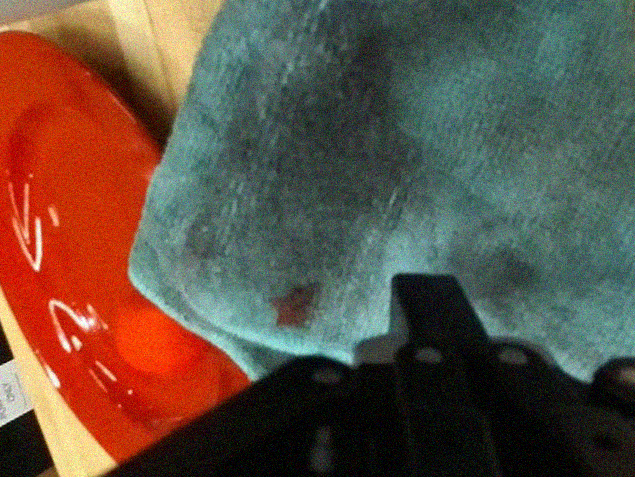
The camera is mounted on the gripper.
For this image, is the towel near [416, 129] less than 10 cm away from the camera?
No.

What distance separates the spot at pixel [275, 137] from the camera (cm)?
16.6

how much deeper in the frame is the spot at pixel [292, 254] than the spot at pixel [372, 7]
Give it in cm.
3.4

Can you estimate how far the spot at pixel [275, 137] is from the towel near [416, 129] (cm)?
3.3

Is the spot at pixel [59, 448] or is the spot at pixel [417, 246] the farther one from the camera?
spot at pixel [59, 448]

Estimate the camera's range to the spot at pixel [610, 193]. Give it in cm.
15.8

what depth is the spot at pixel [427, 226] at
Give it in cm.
17.7

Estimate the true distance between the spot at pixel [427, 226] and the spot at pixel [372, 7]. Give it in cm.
5.5

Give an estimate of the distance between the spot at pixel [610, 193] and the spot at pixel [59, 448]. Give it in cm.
54.8

